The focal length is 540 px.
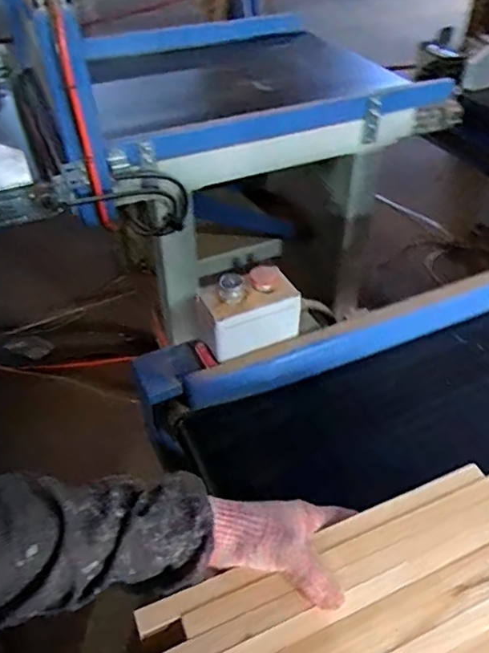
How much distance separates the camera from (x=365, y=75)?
67.75 inches

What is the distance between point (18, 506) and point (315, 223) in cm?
175.4

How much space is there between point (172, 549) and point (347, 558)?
171 mm

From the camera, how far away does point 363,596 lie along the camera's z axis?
496mm

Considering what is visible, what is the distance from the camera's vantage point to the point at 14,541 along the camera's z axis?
39.6 cm

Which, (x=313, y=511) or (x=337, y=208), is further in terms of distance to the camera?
(x=337, y=208)

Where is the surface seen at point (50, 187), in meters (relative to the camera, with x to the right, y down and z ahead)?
(-0.448, -0.322, 1.241)

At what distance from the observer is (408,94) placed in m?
1.478

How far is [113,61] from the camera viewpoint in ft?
6.002

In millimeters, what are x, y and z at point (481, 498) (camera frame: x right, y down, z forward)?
(246, 178, 564)

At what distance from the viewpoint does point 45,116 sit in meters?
1.906

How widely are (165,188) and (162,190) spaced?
0.010m

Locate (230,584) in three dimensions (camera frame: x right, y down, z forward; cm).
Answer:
(-1.2, 23.0, 49.0)

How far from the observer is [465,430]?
72.7cm

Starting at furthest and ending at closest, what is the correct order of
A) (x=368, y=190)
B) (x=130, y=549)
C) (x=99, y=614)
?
1. (x=368, y=190)
2. (x=99, y=614)
3. (x=130, y=549)

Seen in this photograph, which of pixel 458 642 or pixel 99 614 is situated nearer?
pixel 458 642

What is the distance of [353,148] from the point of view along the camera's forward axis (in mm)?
1522

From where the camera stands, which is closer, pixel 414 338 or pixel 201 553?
pixel 201 553

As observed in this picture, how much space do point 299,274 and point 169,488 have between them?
66.18 inches

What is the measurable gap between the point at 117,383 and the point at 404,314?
138.8cm

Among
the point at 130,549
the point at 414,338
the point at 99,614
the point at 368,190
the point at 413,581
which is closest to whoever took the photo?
the point at 130,549

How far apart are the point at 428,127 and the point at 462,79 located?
220 millimetres

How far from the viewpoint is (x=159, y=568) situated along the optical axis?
47.4 centimetres
